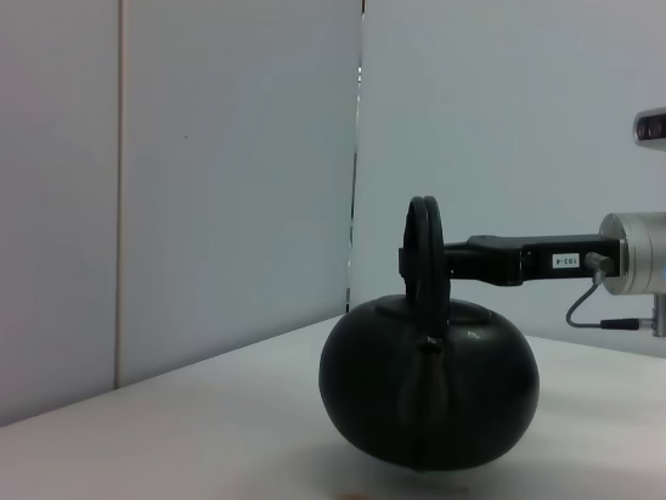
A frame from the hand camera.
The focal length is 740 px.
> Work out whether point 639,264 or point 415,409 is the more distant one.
point 639,264
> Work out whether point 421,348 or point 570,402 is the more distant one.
point 570,402
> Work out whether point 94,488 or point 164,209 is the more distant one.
point 164,209
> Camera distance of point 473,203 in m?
0.873 m
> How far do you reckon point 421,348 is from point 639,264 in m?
0.169 m
